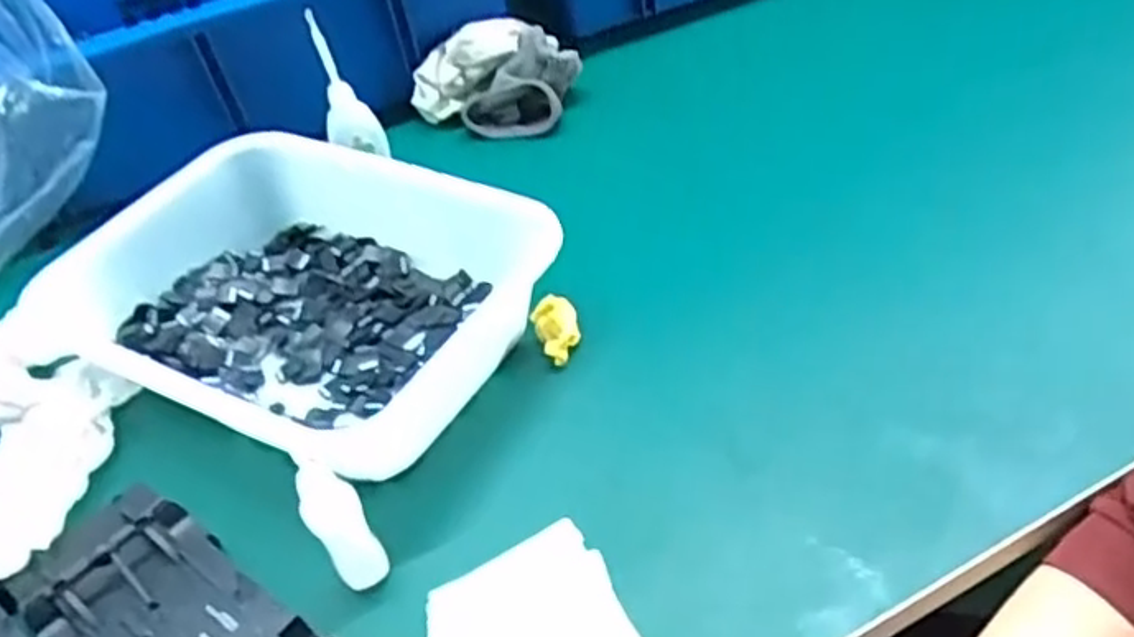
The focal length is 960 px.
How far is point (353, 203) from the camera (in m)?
0.492
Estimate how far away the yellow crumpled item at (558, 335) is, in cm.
51.7
